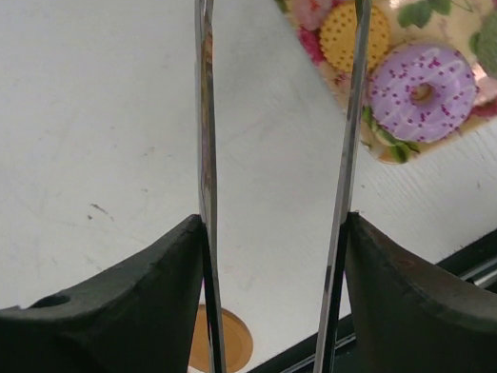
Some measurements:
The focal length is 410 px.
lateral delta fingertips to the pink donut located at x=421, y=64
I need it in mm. 92 mm to the right
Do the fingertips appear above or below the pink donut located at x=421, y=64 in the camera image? below
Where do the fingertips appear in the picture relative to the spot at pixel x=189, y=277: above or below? above
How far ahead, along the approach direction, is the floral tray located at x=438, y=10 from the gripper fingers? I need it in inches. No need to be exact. about 7 in
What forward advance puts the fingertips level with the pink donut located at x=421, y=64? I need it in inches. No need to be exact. about 5 in
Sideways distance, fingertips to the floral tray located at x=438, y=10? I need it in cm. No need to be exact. 11 cm to the right
